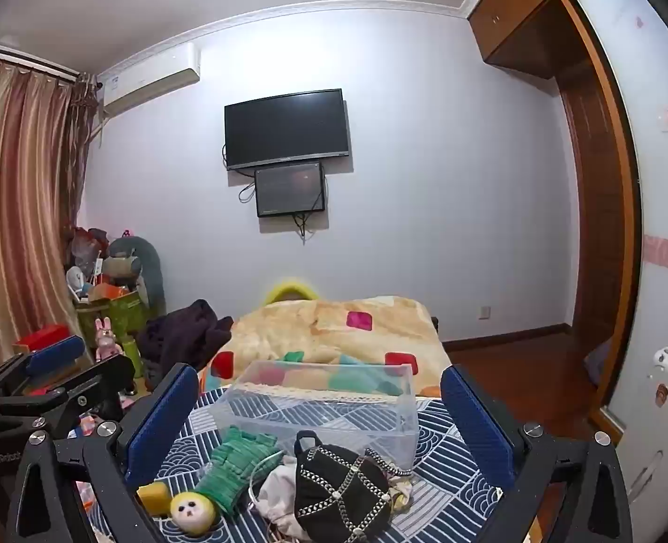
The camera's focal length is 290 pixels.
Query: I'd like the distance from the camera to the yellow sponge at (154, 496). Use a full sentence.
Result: Measured from the camera, the yellow sponge at (154, 496) is 0.20 metres away.
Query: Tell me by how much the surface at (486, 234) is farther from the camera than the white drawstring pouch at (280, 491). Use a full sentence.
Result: From the viewpoint, the surface at (486, 234) is farther than the white drawstring pouch at (280, 491) by approximately 1.46 metres.
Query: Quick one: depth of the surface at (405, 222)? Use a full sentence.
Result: The range from the camera to the surface at (405, 222) is 1.68 metres.
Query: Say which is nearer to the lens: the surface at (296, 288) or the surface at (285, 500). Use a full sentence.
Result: In the comparison between the surface at (296, 288) and the surface at (285, 500), the closer to the camera is the surface at (285, 500).
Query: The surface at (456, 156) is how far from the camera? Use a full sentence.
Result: Looking through the camera, the surface at (456, 156) is about 1.60 metres away.
